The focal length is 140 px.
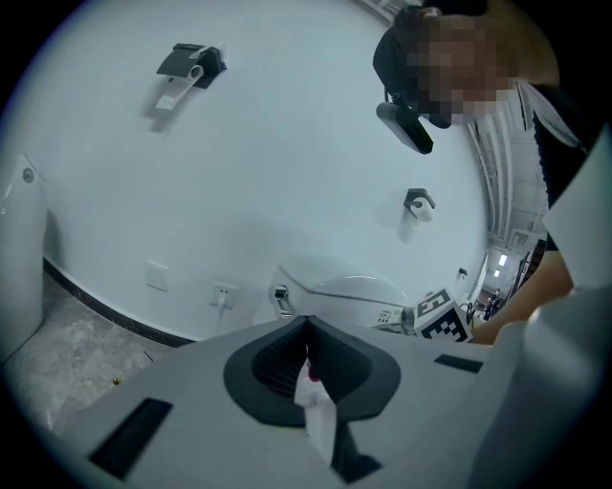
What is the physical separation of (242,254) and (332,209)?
13.95 inches

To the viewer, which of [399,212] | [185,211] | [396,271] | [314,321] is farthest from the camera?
[396,271]

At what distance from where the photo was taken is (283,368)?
0.246ft

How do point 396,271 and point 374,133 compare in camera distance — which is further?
point 396,271

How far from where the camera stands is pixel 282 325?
0.306ft

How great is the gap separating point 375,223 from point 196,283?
29.48 inches

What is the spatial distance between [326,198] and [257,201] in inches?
9.44

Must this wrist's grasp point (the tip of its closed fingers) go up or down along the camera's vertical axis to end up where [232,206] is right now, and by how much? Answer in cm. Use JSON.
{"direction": "up", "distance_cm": 17.2}

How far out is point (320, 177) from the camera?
47.8cm

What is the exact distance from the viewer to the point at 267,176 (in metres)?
0.422

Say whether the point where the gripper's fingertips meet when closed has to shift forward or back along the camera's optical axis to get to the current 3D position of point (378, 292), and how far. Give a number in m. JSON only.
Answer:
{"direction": "forward", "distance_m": 0.181}

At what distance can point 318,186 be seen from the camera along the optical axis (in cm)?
48.4

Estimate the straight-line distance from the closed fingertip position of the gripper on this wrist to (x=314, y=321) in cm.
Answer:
1.2

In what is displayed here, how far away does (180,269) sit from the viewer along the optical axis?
0.395 meters

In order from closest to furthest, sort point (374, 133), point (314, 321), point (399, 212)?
point (314, 321), point (374, 133), point (399, 212)

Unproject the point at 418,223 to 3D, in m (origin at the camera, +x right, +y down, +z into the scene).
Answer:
(0.683, -0.127, 0.728)

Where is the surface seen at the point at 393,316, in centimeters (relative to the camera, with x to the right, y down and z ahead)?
(23.8, 19.1, 32.6)

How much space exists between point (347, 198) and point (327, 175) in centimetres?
11.8

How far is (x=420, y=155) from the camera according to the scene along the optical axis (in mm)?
622

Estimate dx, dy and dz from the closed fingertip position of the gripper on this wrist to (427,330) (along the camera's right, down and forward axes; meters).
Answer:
(0.143, 0.052, 0.019)

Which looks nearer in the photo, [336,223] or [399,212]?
[336,223]

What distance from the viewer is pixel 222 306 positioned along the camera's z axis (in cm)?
45.8

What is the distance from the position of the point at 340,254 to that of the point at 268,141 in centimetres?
48.9

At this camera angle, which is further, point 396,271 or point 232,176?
point 396,271

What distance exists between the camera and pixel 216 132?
0.334m

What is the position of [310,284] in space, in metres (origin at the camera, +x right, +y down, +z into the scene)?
(0.010, 0.062, 0.226)

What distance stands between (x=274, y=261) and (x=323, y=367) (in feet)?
1.416
